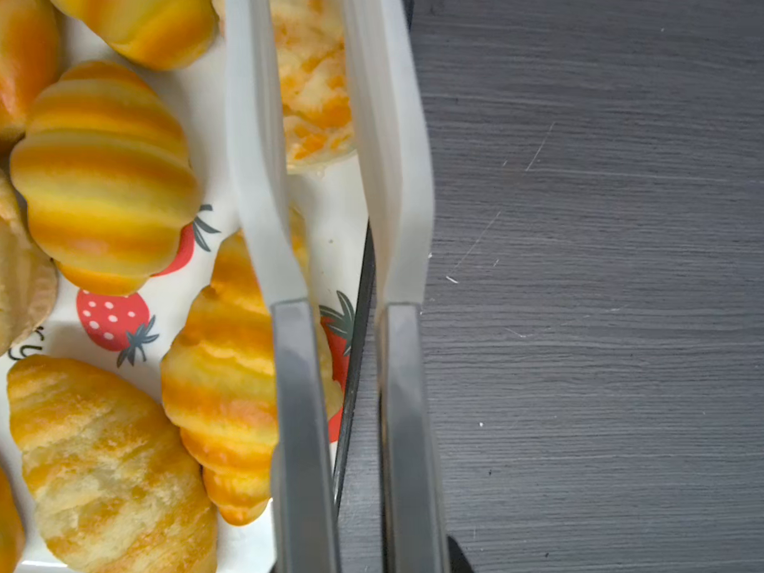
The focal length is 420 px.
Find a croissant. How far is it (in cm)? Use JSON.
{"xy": [219, 362], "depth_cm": 17.7}
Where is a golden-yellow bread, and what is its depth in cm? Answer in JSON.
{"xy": [123, 508], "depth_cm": 17.9}
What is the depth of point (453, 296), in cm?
23.2
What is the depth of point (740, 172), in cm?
24.1
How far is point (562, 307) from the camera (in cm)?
24.0
